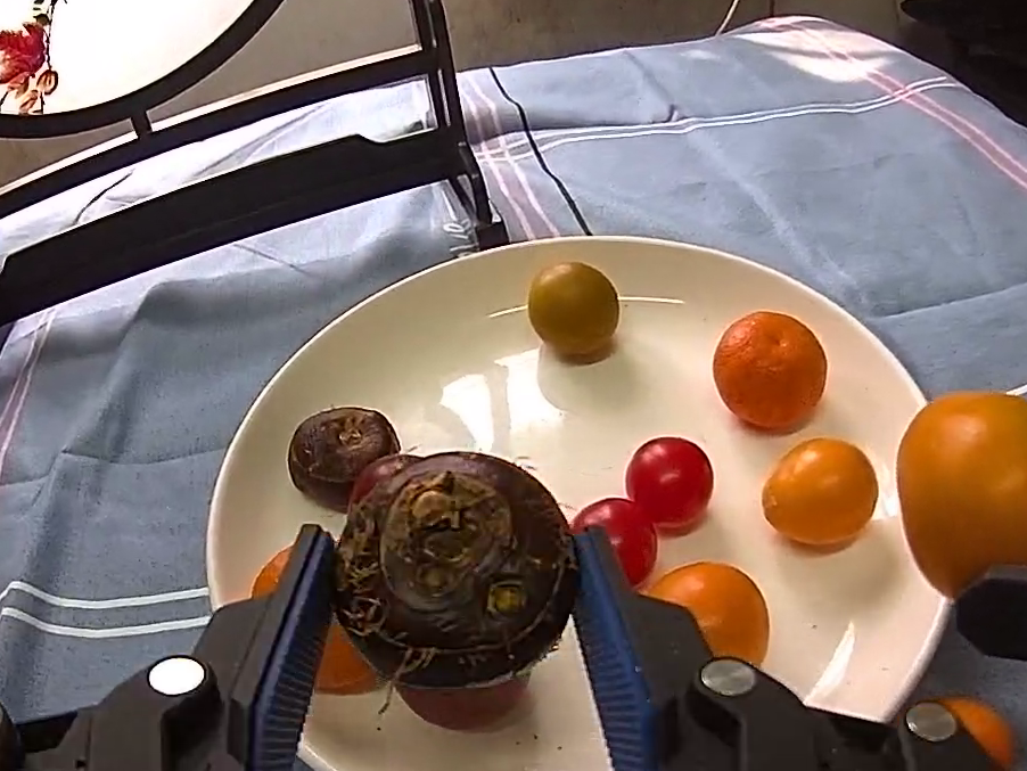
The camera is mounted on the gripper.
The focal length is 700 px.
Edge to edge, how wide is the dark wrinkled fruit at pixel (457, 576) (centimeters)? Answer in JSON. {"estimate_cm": 3.9}
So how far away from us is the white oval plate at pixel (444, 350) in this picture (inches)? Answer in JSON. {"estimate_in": 12.1}
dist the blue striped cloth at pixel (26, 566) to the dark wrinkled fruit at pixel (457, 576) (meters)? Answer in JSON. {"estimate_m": 0.233}
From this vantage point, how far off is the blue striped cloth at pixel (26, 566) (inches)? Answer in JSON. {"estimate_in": 9.7}
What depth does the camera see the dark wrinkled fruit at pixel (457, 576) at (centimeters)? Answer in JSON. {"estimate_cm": 10.4}
